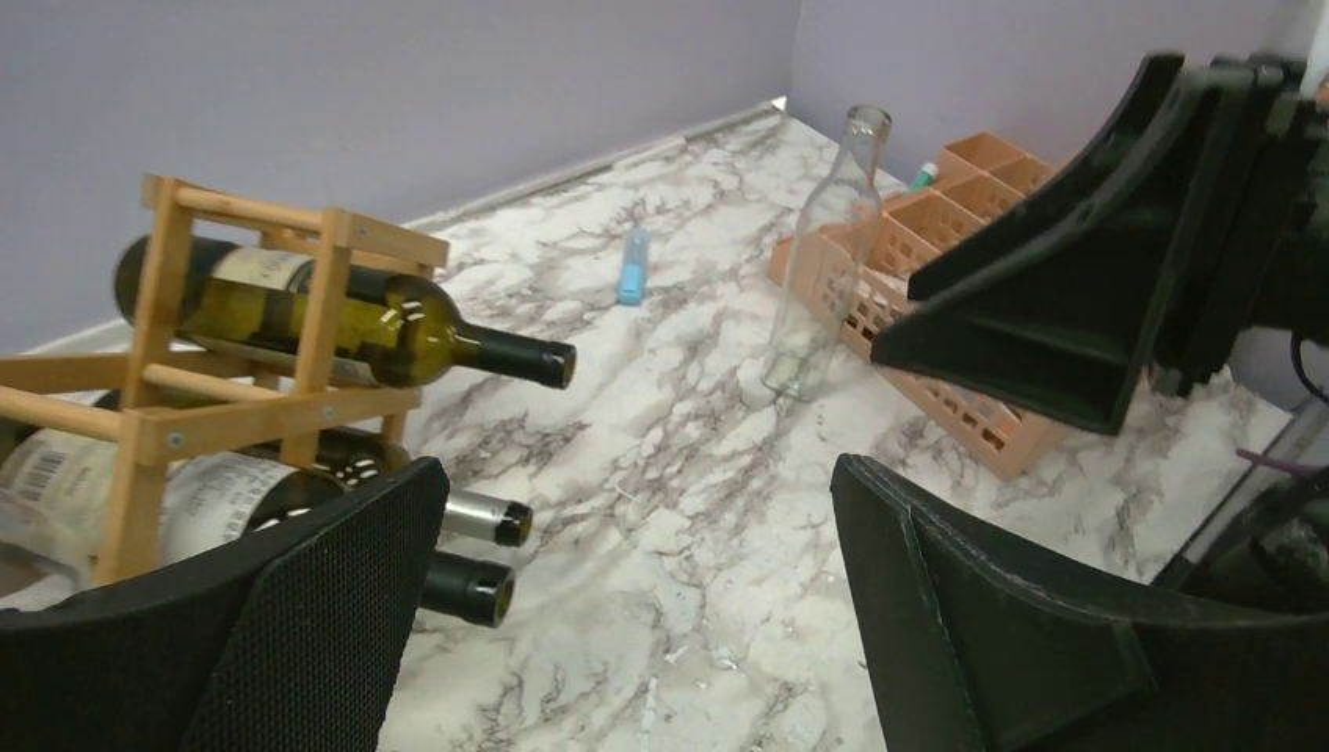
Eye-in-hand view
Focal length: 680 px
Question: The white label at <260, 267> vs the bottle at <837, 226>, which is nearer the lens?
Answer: The white label

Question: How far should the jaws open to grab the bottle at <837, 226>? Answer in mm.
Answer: 58 millimeters

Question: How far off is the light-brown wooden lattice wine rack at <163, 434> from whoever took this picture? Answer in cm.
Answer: 28 centimeters

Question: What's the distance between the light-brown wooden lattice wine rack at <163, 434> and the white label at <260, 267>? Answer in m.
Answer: 0.18 meters

